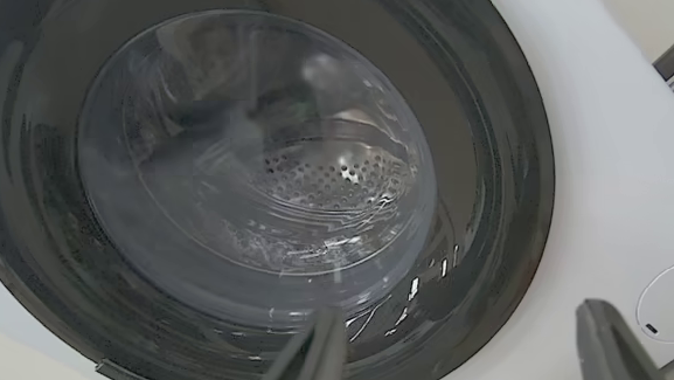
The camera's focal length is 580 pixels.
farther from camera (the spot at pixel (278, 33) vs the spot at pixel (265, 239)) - The spot at pixel (265, 239)
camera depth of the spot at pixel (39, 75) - 0.479 m
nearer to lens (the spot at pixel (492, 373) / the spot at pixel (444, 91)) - The spot at pixel (444, 91)
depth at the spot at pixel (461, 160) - 0.452 m
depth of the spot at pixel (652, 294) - 0.506 m
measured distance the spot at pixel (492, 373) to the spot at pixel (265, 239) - 0.270 m
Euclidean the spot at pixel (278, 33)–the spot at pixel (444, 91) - 0.135 m
